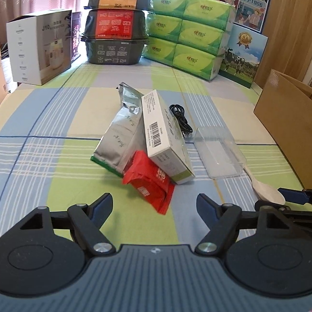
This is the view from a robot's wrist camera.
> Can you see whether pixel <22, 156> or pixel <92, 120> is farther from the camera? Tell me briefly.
Depth comparison of pixel <22, 156> and pixel <92, 120>: the farther is pixel <92, 120>.
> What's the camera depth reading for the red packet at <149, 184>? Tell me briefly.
The camera sees the red packet at <149, 184> at a depth of 18.6cm.
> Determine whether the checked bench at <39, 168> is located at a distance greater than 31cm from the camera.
no
